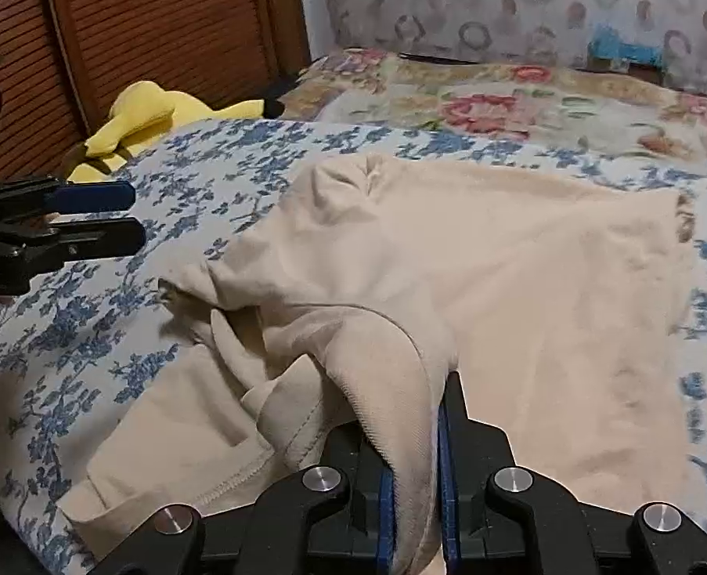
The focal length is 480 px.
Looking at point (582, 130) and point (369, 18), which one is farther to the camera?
point (369, 18)

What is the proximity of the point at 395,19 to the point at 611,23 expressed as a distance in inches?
38.99

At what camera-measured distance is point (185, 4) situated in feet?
3.555

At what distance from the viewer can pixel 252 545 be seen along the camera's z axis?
0.067 meters

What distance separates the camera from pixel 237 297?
248 mm

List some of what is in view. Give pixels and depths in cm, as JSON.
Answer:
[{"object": "garment", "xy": [536, 278], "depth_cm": 26.9}, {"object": "pink-flowered quilt", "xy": [536, 113], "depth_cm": 109.8}]

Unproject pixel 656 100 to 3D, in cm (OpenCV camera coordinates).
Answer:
(83.0, -51.9, 108.7)

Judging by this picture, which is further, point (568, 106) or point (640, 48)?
point (640, 48)

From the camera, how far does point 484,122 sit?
3.572 feet

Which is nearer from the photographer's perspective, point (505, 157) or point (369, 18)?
point (505, 157)

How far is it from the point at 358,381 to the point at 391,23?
2329 millimetres

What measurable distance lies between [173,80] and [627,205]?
46.33 inches

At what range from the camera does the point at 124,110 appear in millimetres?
792

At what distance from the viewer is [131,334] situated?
1.044ft

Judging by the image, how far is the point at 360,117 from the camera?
3.941 feet

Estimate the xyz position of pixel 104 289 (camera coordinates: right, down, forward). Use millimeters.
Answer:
(-206, 4, 364)

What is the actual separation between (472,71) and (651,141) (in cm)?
63.0

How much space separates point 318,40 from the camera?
2.227 m
